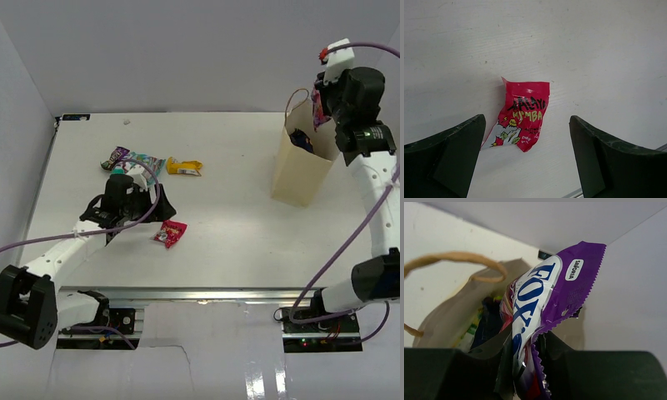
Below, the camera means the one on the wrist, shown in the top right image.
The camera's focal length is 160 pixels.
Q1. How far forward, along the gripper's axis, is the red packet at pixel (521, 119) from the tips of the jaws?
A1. 2.4 centimeters

